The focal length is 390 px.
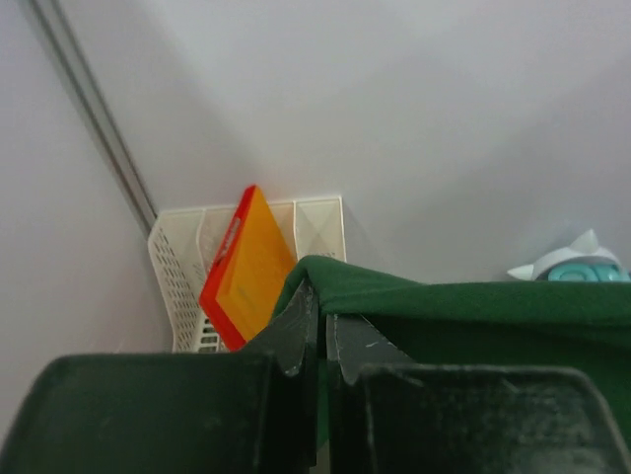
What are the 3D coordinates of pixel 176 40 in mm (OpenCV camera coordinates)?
(-187, -255, 495)

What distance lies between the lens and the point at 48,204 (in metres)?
0.455

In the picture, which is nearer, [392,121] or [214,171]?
[392,121]

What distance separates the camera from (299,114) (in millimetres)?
571

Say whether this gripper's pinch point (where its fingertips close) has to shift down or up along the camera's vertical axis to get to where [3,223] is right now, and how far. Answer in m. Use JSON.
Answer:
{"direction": "up", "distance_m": 0.033}

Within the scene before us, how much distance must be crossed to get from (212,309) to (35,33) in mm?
392

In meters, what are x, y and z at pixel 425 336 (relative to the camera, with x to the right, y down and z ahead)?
(0.033, 0.031, 0.120)

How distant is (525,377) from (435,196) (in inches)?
26.88

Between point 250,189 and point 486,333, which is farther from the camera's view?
point 250,189

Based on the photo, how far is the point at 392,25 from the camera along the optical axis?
1.619ft

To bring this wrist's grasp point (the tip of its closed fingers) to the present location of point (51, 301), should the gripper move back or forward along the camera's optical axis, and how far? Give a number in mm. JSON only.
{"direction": "forward", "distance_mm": 299}

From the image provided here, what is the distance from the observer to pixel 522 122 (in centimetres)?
59.2

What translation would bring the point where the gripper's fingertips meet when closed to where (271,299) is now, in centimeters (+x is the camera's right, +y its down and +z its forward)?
(-7.8, 7.9, 46.0)

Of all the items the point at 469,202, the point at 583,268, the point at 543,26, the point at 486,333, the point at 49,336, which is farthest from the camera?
the point at 583,268

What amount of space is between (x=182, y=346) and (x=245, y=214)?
0.310 metres

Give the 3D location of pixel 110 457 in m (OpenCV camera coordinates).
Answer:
(-0.016, 0.017, 0.029)

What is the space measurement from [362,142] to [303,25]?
19.1 centimetres

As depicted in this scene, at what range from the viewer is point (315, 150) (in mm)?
613

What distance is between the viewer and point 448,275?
82.8cm

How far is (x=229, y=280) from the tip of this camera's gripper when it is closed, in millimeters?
366

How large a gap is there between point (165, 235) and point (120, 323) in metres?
0.175

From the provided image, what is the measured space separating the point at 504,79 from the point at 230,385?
2.056ft

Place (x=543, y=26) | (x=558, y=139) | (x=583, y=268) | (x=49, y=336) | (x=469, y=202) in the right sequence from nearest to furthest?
(x=49, y=336), (x=543, y=26), (x=558, y=139), (x=469, y=202), (x=583, y=268)

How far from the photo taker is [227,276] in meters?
0.499

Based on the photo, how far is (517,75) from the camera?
0.541 metres

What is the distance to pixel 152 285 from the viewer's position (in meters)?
0.684

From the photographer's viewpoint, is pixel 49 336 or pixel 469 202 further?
pixel 469 202
